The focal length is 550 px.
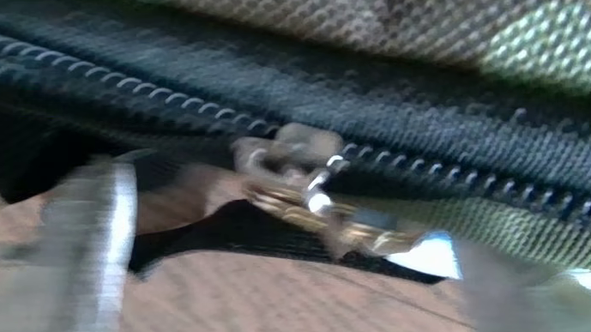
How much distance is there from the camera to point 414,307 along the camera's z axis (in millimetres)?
233

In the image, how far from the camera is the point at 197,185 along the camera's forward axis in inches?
9.50

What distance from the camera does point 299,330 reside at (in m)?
0.253

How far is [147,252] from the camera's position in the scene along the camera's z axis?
25.7 centimetres

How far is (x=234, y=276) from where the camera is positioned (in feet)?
0.834

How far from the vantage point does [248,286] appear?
25.4 cm

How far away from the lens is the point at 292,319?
25.2cm
